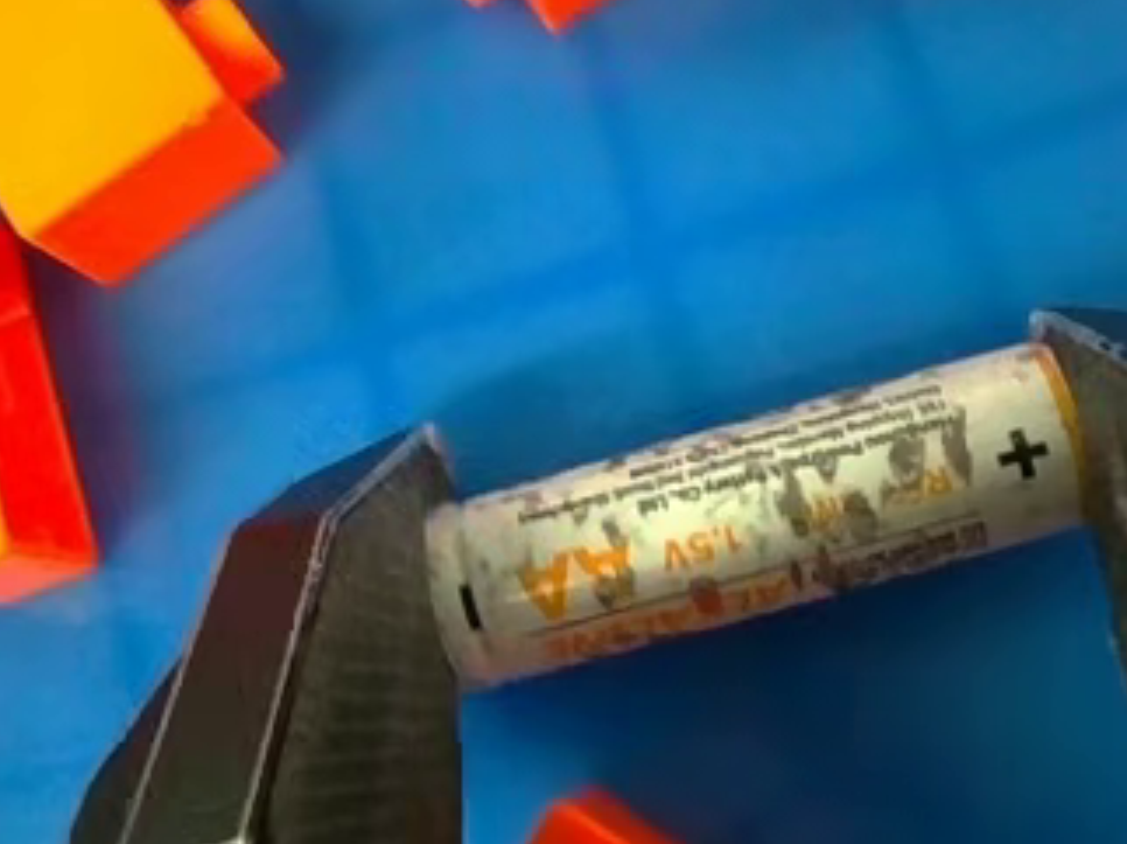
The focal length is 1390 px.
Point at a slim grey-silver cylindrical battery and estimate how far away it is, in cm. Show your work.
Location: (743, 516)
Edge pixels: (434, 604), (1069, 431)
Apparent span = sqrt((1069 - 434)^2 + (604 - 431)^2) = 658 px
Physical span: about 4.6 cm
Depth = focal length * physical span / apparent span = 1390 * 4.6 / 658 = 9.7 cm
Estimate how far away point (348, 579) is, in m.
0.084
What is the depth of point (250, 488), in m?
0.115
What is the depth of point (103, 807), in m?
0.067
